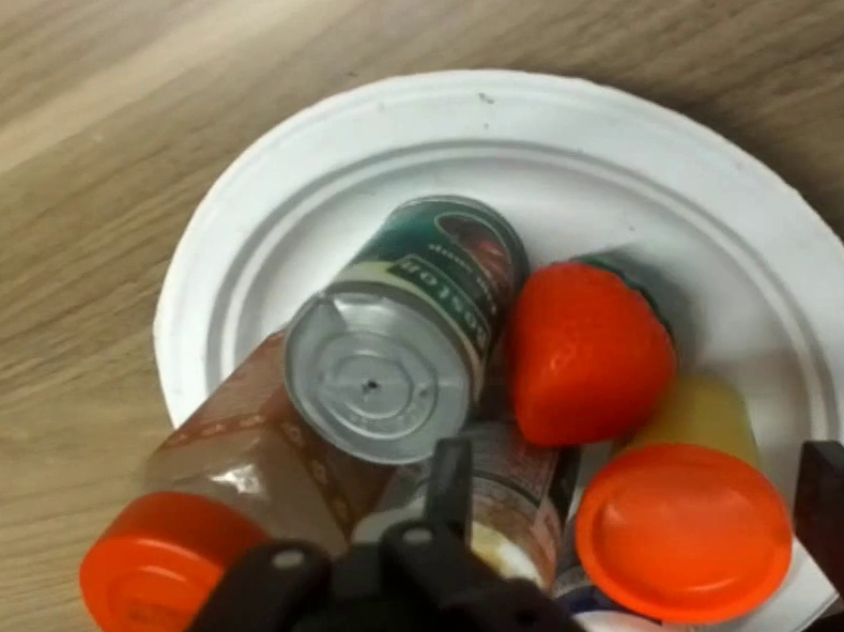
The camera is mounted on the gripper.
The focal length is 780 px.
(1) To spot the jar near the end of an edge-to-edge sweep of the photo, should the sweep begin at the left or right edge?
Solution: right
(2) From the camera's perspective, is 'to the right of the jar' a wrong description of where the orange lid is?
Solution: no
(3) Which side of the orange lid would you tap to send it toward the middle of the picture, left or right?
Solution: right
